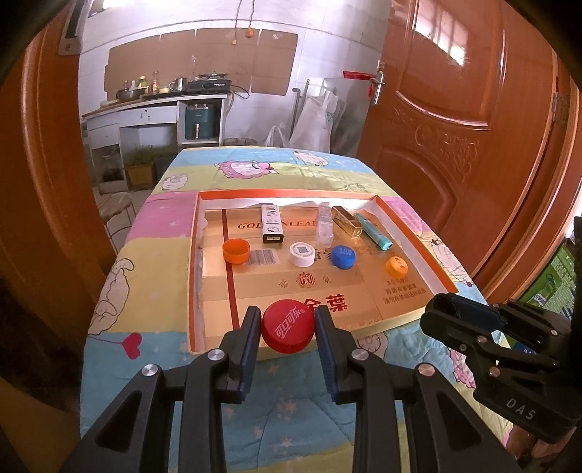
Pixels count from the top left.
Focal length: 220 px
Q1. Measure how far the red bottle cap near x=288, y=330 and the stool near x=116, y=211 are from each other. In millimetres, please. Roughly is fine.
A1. approximately 1193 millimetres

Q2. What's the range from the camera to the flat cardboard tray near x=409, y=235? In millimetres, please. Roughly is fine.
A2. approximately 303 millimetres

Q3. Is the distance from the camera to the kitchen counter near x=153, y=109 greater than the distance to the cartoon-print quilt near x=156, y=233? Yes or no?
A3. yes

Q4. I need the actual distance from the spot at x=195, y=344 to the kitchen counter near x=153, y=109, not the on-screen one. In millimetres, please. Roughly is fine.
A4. approximately 1659 millimetres

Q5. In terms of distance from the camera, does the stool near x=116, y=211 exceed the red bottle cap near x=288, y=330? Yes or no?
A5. yes

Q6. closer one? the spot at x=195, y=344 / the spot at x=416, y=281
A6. the spot at x=195, y=344

